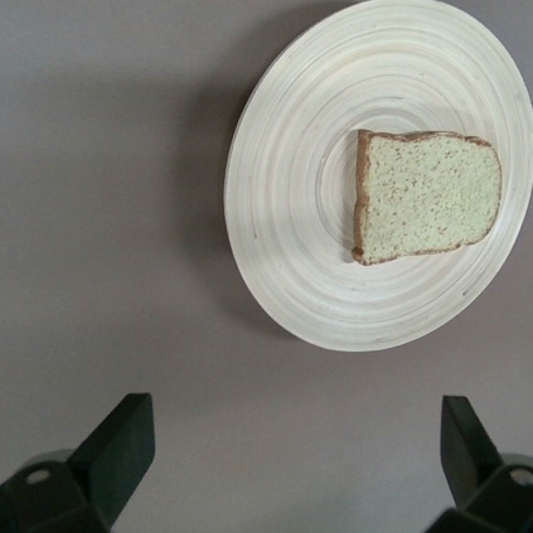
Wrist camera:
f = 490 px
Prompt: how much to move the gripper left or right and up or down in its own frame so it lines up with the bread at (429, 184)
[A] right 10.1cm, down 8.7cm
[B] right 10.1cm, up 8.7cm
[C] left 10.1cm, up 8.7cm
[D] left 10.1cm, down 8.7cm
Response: [B] right 10.1cm, up 8.7cm

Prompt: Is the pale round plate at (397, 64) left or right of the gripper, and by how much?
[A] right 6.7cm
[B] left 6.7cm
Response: [A] right 6.7cm

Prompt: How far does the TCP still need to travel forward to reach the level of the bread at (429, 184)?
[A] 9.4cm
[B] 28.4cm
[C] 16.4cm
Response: [B] 28.4cm

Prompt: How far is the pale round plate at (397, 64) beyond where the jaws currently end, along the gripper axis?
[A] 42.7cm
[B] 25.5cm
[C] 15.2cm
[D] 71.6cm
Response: [B] 25.5cm

